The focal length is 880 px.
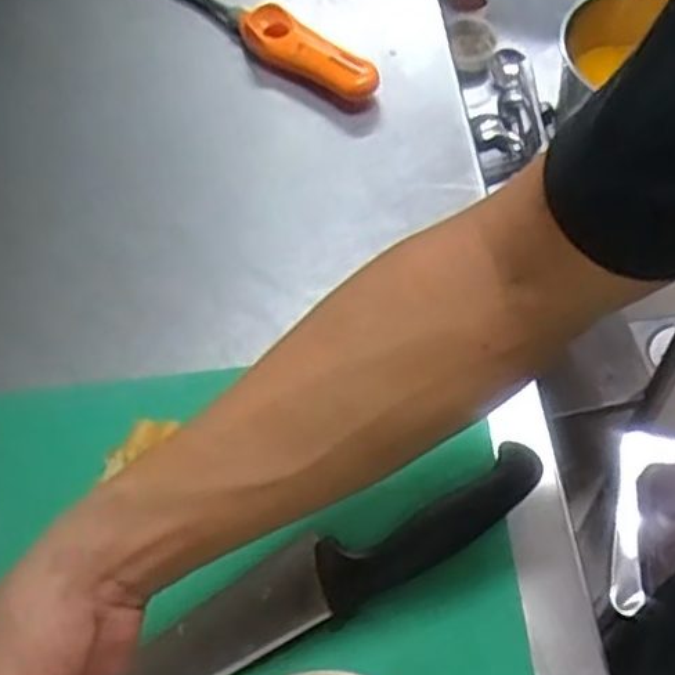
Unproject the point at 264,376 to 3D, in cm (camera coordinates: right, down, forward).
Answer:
(-3.0, 1.8, 38.3)

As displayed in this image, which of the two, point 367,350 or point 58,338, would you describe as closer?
point 367,350

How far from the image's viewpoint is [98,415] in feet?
1.91

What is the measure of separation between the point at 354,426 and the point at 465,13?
803 millimetres

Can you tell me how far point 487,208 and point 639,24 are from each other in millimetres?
720

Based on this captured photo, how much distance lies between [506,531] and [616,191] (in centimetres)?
23.0

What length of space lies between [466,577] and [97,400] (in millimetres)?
263

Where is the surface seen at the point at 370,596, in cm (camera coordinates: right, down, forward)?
(1.8, 14.1, 46.2)

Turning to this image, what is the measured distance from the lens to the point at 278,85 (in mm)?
708

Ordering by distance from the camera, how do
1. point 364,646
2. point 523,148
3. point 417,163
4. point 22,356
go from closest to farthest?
point 364,646, point 22,356, point 417,163, point 523,148

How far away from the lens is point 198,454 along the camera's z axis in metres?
0.38

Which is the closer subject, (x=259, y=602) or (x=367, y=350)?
(x=367, y=350)

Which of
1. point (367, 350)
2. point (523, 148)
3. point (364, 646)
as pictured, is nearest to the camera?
point (367, 350)

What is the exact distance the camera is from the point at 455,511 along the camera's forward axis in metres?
0.48

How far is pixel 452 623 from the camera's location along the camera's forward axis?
0.46 m

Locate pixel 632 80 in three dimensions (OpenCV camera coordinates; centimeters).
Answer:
(10.7, -9.1, 32.0)

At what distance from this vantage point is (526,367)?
395 mm

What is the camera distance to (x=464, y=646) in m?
0.45

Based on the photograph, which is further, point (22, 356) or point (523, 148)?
point (523, 148)

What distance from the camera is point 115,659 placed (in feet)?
1.28

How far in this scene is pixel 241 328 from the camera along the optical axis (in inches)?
23.57

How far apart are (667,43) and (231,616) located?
0.35m

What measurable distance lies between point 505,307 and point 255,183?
328mm
